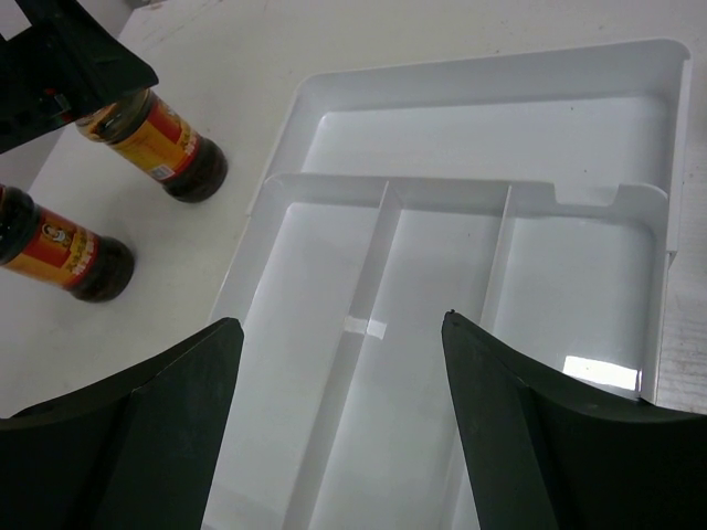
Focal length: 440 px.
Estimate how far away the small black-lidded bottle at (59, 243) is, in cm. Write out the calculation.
Physical size ≈ 5.3 cm
Edge pixels: (41, 279), (70, 222)
Size in pixels = √((70 − 41)² + (279 − 222)²) = 64 px
Depth = focal length × physical size ÷ size in pixels = 440 × 5.3 ÷ 64 = 36.4 cm
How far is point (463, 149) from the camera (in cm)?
31.9
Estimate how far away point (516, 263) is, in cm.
26.8
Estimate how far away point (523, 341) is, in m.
0.249
